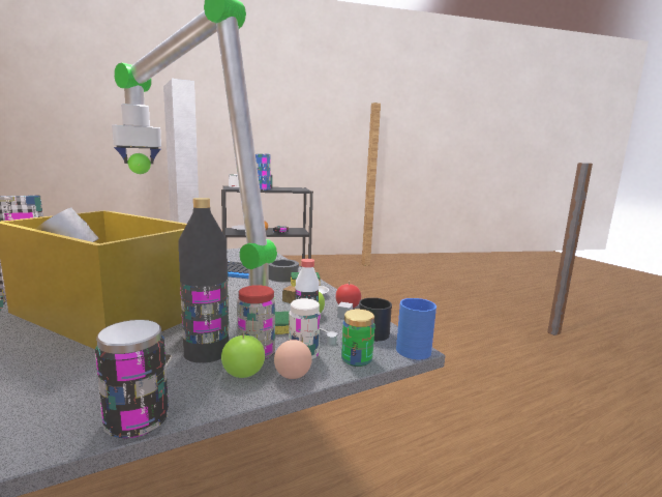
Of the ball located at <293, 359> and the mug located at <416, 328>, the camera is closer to the ball.
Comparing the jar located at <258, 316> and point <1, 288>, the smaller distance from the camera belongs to the jar located at <258, 316>.
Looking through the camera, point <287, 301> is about 4 feet away.
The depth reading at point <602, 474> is 5 feet.
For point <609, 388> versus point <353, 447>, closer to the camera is point <353, 447>.
